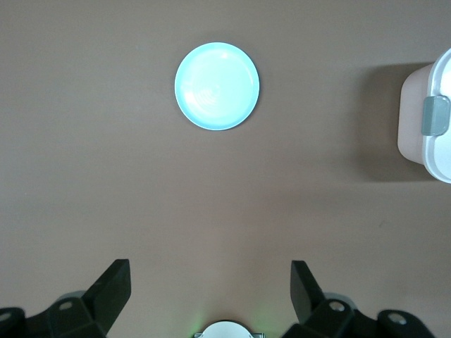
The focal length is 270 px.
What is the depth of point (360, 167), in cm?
62.5
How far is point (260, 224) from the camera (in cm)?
66.3
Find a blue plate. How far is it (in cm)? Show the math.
Pixel: (216, 77)
Edge pixels: (217, 42), (217, 129)
Apparent size = 129 - 42 = 87 px
Actual size ≈ 18.4 cm
Distance from the camera = focal length * actual size / apparent size = 270 * 18.4 / 87 = 57.1 cm
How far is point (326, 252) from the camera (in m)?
0.667
